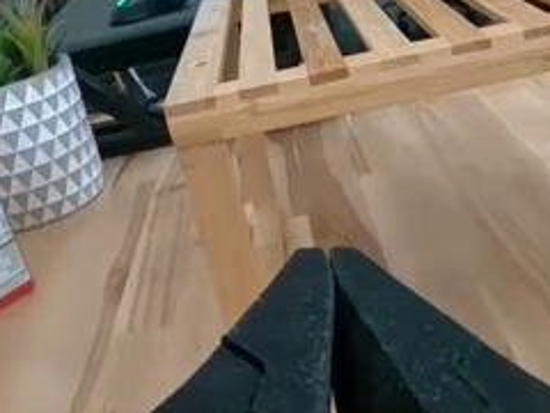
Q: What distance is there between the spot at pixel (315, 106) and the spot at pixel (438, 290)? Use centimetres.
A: 19.4 centimetres
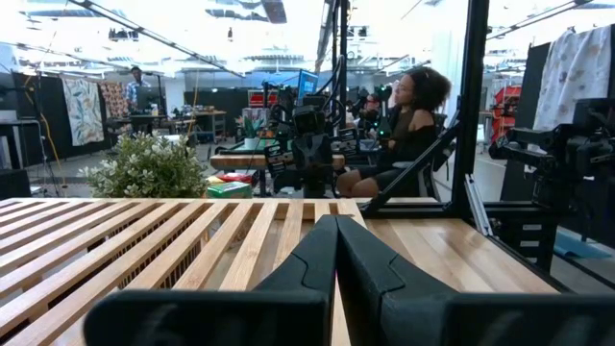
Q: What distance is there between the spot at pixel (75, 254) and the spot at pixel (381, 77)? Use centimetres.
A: 562.9 centimetres
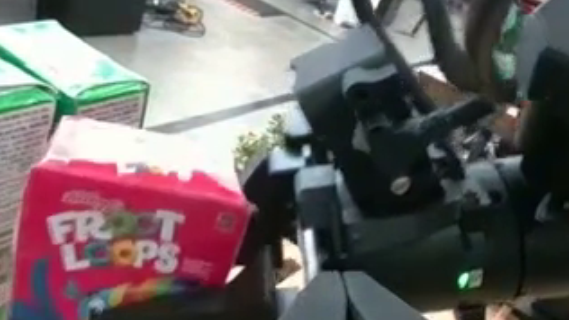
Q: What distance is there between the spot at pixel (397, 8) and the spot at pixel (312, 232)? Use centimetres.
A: 610.2 centimetres
